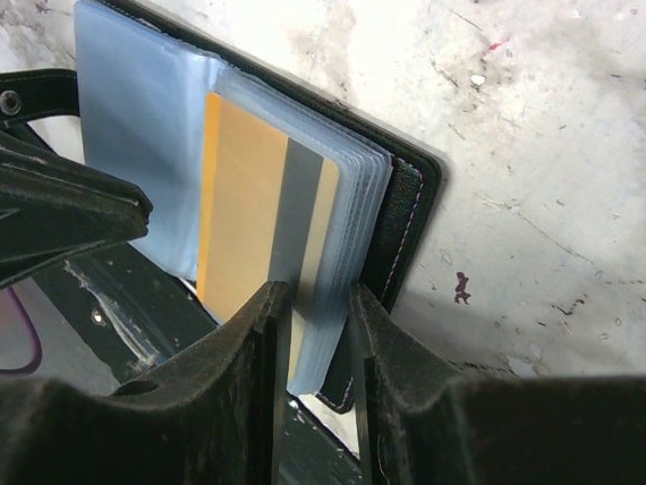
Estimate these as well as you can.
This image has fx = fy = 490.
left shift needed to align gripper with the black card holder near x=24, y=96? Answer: Yes.
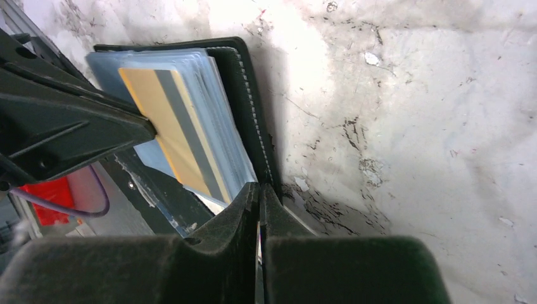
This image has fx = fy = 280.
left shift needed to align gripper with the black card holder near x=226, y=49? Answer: Yes.
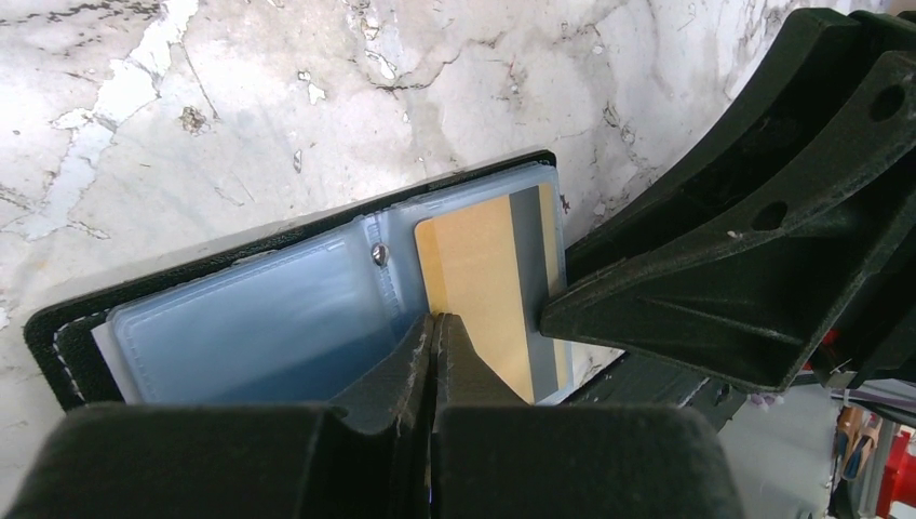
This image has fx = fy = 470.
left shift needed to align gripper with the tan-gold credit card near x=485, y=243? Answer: No.
